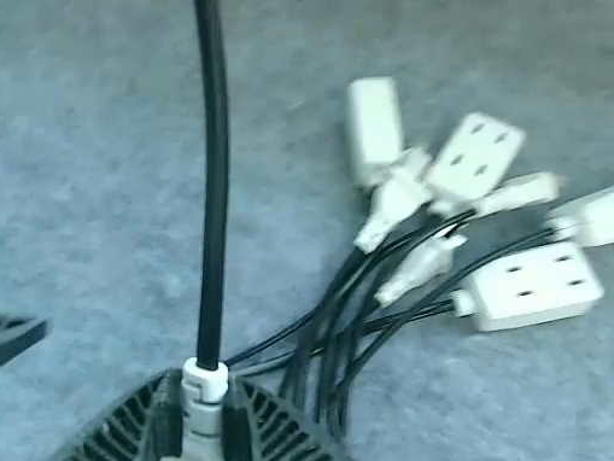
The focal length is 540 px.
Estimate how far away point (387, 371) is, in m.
0.246
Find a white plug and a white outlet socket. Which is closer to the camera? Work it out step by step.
White plug: at (548, 282), depth ≈ 23.3 cm
White outlet socket: at (478, 153), depth ≈ 26.3 cm
Depths: 23.3 < 26.3
Closer to the camera: white plug
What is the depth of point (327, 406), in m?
0.241
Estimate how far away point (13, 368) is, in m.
0.267
